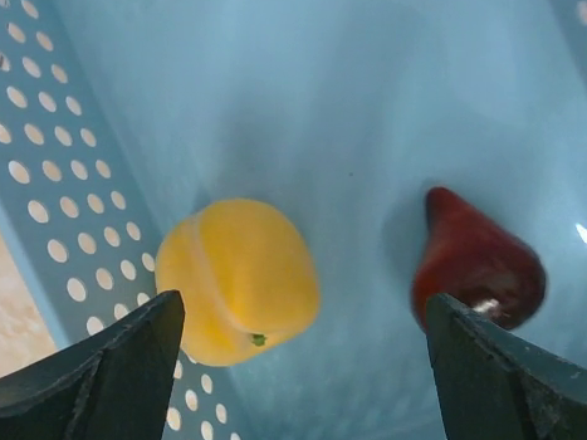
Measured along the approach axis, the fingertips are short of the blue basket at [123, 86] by 0.117 metres.
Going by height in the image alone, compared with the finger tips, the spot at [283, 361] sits lower.
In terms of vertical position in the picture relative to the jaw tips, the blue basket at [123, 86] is further up.
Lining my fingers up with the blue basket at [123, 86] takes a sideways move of 0.084 metres left.
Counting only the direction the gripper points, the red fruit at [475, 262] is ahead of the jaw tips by 0.024 metres.
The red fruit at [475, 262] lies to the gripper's right.
